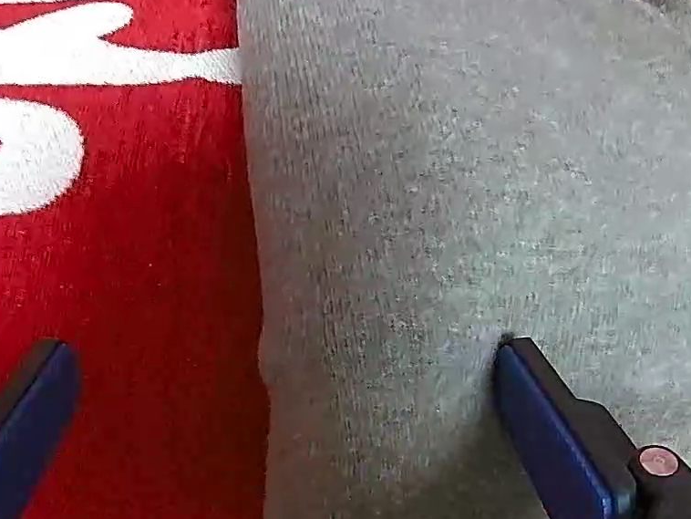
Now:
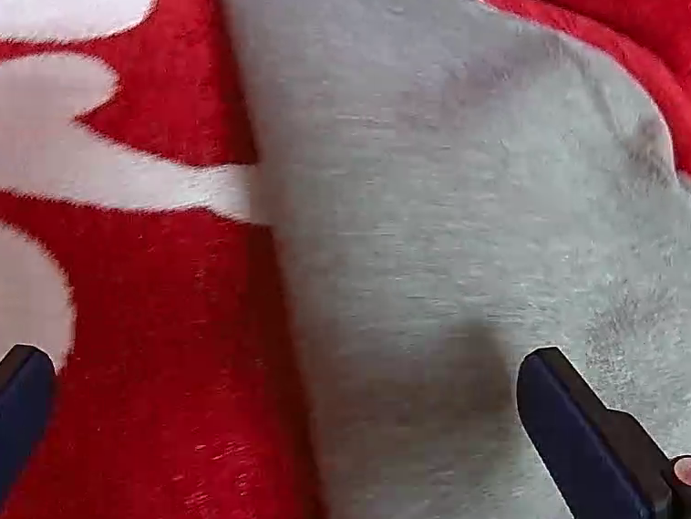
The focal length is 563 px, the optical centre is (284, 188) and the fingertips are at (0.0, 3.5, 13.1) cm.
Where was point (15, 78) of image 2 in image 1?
[57, 22]
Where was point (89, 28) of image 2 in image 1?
out of view
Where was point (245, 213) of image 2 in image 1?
[227, 78]
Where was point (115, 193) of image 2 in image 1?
[125, 76]
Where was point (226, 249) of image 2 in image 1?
[210, 104]
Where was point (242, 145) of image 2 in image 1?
[229, 36]
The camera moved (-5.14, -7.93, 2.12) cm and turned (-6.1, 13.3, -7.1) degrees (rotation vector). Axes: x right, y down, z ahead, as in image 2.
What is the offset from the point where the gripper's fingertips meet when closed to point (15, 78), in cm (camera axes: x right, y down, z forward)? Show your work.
Match in image 1: (57, 22)
Lens distortion: too large to triangulate
Depth ≈ 18.1 cm
Right of the camera ≈ -9.5 cm
Down from the camera ≈ -3.9 cm
Offset = (right, down, depth) - fingertips = (-9.5, -3.9, 18.1) - (0.0, 3.5, 13.1) = (-9.5, -7.4, 5.0) cm
Between the fingers? no
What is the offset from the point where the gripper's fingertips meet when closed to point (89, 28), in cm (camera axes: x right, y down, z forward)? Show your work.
Match in image 1: out of view, so can't triangulate
Depth ≈ 20.3 cm
Right of the camera ≈ -7.6 cm
Down from the camera ≈ -6.2 cm
Offset = (right, down, depth) - fingertips = (-7.6, -6.2, 20.3) - (0.0, 3.5, 13.1) = (-7.6, -9.7, 7.2) cm
Between the fingers? no
